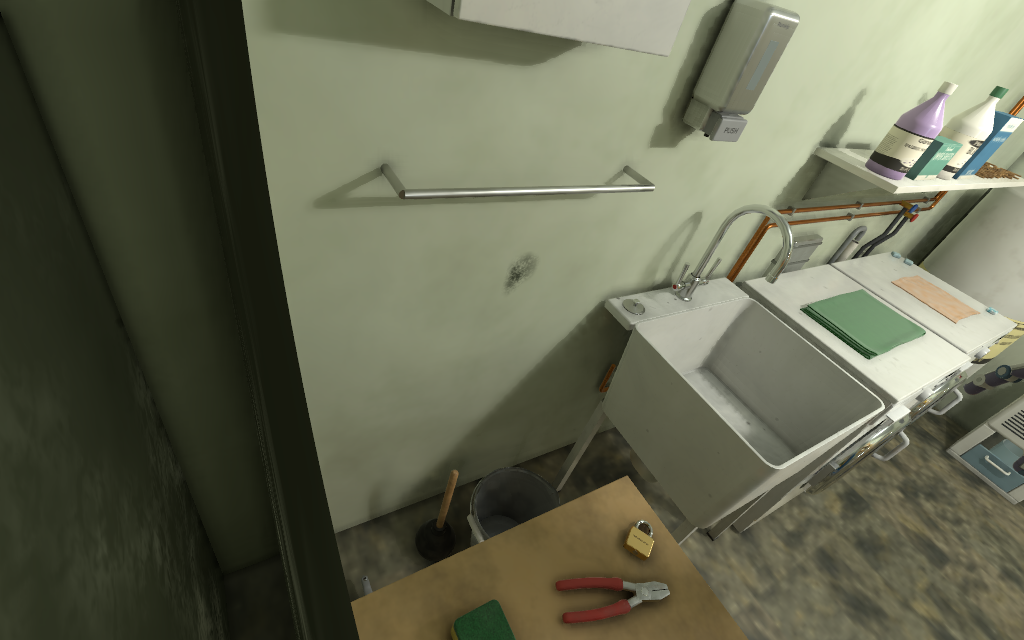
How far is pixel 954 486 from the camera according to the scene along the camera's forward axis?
7.770 ft

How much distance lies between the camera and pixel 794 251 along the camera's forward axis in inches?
67.64

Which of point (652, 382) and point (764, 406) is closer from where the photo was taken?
point (652, 382)

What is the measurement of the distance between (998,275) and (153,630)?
313.1 centimetres

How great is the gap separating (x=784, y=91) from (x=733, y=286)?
636 mm

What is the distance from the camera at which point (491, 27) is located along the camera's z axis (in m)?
0.703

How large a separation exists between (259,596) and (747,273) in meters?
1.913

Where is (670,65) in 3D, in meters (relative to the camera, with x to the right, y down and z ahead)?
(0.312, -0.502, 0.916)

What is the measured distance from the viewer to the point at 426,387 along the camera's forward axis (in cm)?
122.6

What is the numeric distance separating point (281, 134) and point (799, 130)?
1.306m

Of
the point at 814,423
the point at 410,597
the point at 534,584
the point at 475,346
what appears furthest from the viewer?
the point at 814,423

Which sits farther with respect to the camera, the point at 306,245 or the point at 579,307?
the point at 579,307

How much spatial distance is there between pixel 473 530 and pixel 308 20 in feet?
4.206

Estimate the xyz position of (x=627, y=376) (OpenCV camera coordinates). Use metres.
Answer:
(0.332, 0.162, 1.336)

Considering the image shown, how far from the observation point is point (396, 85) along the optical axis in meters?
0.692

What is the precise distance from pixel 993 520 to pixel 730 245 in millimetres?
2149

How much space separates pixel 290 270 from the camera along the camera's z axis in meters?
0.808

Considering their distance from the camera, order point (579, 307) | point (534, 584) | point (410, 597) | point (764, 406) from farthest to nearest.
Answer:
1. point (764, 406)
2. point (579, 307)
3. point (534, 584)
4. point (410, 597)

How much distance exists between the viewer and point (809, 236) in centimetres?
174.9

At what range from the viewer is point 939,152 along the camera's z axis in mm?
1297

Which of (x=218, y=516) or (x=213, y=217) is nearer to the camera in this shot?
(x=213, y=217)

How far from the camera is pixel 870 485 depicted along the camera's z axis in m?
2.234

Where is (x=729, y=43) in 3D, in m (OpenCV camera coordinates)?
(0.420, -0.534, 0.898)
